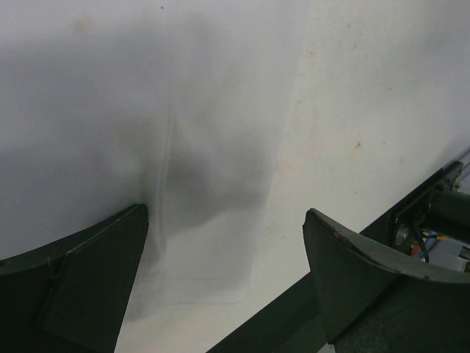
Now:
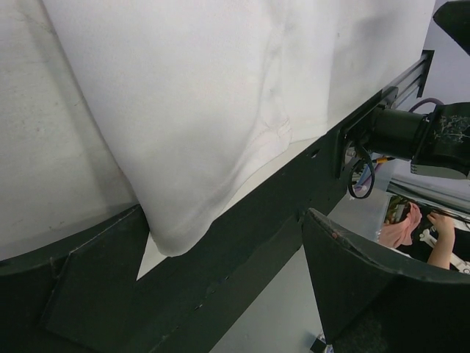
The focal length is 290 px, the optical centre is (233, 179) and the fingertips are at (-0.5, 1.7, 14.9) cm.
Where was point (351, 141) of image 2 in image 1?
[403, 224]
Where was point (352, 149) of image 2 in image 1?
[406, 230]
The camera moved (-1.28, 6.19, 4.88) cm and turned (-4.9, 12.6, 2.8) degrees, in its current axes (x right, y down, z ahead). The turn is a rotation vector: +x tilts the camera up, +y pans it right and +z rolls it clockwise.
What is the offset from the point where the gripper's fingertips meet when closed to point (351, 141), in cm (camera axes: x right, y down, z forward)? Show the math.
Match in image 1: (403, 224)
Lens distortion: small
With the camera's turn undone = (403, 224) rotated by (4.9, -12.6, -2.8) degrees = (326, 190)
Parallax in y = 190 - 141 = 49 px
Pixels from centre = 190 - 179 = 11 px
Depth = (focal length × move down - pixels from centre × move ahead) / parallax = (290 × 6.19 - 11 × 4.88) / 49 = (1795.1 - 53.68) / 49 = 1741.42 / 49 = 35.5 cm
Right of the camera = (x - centre x) × depth / focal length = (351 - 233) × 35.5 / 290 = 14.4 cm
Down from the camera = (y - centre y) × depth / focal length = (141 - 179) × 35.5 / 290 = -4.7 cm
From the fingertips = (right, down, depth) - fingertips = (14.4, -4.7, 35.5) - (-0.5, 1.7, 14.9) = (14.9, -6.4, 20.6) cm
Is that point where the fingertips would close? no
